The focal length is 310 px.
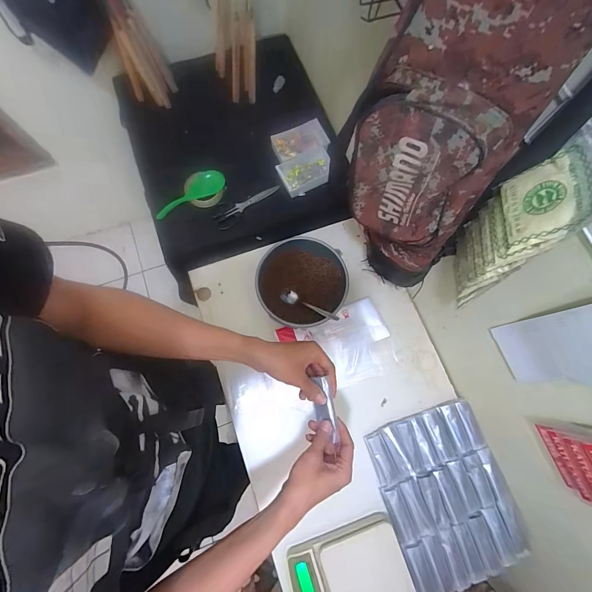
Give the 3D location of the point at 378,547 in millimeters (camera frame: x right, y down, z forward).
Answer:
(155, 474, 582)

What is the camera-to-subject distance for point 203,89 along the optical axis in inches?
34.82

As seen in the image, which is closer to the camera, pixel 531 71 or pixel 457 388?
pixel 531 71

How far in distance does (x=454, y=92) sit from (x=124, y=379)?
485 millimetres

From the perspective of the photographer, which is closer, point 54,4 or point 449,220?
point 449,220

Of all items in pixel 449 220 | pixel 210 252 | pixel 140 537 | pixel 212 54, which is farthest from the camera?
pixel 212 54

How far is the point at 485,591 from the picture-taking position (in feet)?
2.84

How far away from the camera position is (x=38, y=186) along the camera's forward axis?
1.15 metres

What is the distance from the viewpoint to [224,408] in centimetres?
126.6

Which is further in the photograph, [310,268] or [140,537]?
[310,268]

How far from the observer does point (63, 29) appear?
0.70 m

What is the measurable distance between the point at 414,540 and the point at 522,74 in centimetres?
74.5

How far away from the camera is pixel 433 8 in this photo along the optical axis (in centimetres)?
27.5

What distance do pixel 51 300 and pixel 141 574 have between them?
32.5 cm

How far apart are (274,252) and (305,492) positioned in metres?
0.49

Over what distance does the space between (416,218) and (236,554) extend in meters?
0.49

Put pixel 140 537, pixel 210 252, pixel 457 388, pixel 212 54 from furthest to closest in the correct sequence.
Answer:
pixel 212 54
pixel 210 252
pixel 457 388
pixel 140 537

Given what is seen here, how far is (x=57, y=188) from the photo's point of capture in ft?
3.87

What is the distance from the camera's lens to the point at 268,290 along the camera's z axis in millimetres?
735

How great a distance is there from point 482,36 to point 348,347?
22.32 inches

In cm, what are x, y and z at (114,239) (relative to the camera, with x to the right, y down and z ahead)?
(-85.4, -26.6, 145.4)

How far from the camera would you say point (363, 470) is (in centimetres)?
67.4

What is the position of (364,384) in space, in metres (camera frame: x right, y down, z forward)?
(0.156, 0.202, 0.704)
